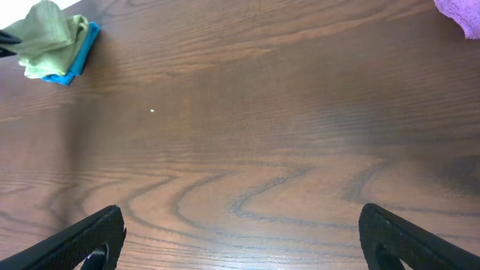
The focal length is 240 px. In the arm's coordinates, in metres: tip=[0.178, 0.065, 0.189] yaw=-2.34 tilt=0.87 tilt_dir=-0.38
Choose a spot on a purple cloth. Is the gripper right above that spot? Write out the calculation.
Purple cloth: pixel (466, 19)
Spot straight below the gripper: (314, 225)
Offset right in the image ~ 0.178 m
Offset up in the image ~ 0.203 m
Image right, in the arm's axes = (cos(yaw), sin(yaw)) = (cos(-2.34), sin(-2.34)) = (-0.696, -0.718)
Image up, in the arm's axes = (-sin(yaw), cos(yaw)) = (0.718, -0.696)
Move = offset right * image right + offset up * image up = 0.178 * (-0.696, -0.718) + 0.203 * (0.718, -0.696) = (0.022, -0.269) m
Target = tip + move = (0.178, 0.065) + (0.022, -0.269) = (0.200, -0.204) m
Length of the move = sqrt(0.022**2 + (-0.269)**2) = 0.270 m
Lined up (within 0.02 m)? 0.270 >= 0.02, so no
